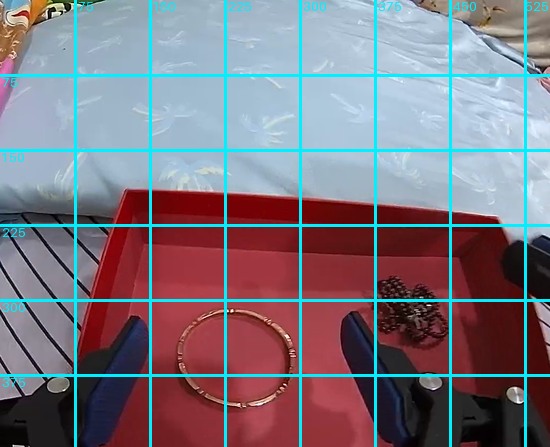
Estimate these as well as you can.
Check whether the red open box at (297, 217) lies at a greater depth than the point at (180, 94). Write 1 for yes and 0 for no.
0
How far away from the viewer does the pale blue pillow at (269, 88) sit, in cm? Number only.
27.1
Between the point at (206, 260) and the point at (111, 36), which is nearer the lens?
point at (206, 260)
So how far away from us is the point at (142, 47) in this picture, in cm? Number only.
30.8
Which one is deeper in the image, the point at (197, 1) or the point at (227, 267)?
point at (197, 1)
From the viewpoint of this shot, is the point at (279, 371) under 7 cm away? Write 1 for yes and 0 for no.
0
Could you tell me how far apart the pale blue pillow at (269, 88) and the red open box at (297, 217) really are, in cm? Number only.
14.8
